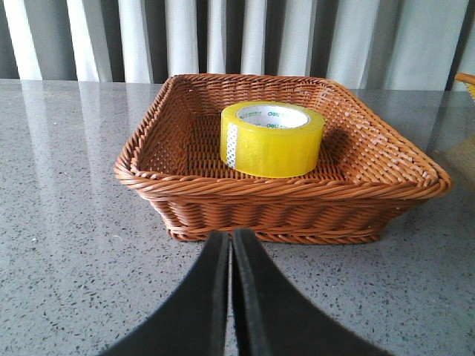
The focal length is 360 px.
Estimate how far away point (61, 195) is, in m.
0.348
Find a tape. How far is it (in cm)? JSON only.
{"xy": [271, 139], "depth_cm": 34.8}
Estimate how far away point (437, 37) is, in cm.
73.0
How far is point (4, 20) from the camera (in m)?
0.691
